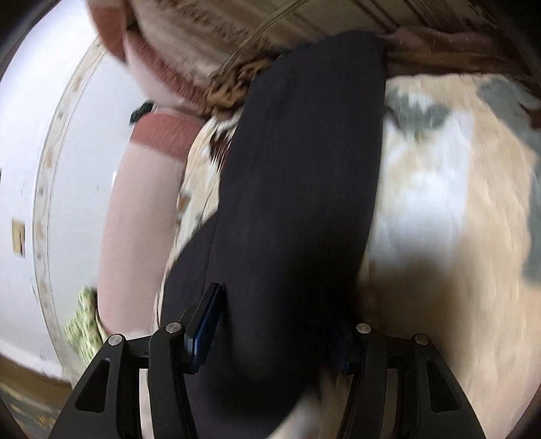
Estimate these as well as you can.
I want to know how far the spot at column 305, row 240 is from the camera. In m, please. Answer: 0.099 m.
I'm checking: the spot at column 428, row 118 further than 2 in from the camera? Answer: Yep.
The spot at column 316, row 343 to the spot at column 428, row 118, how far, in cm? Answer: 13.2 cm.
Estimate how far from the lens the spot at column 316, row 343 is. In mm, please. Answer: 91 mm.
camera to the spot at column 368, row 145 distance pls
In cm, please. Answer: 9.4 cm.
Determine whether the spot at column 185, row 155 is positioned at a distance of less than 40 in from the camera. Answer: Yep.
